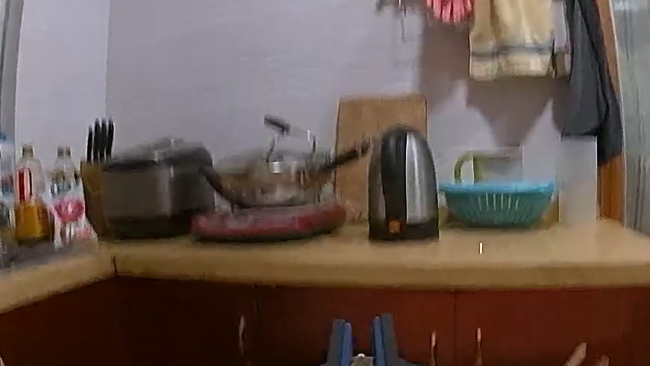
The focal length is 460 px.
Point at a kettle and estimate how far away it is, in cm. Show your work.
Position in the image: (401, 185)
Edge pixels: (368, 183), (436, 183)
Size in pixels = 436 - 368 = 68 px
Real size ~ 14.0 cm
Distance from the camera = focal length * real size / size in pixels = 460 * 14.0 / 68 = 94.7 cm
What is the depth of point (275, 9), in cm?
134.6
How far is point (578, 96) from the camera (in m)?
1.067
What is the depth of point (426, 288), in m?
0.748
